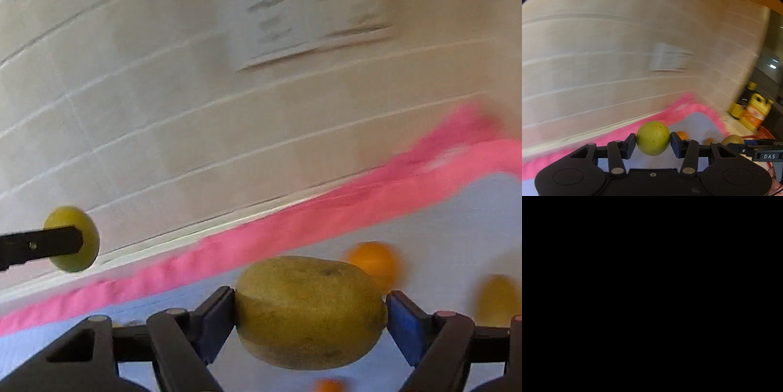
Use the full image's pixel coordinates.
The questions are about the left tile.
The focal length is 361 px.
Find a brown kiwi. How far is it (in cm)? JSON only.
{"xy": [309, 312], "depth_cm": 11.1}
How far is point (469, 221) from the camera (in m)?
0.392
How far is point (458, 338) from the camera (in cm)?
7.6
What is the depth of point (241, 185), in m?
0.433
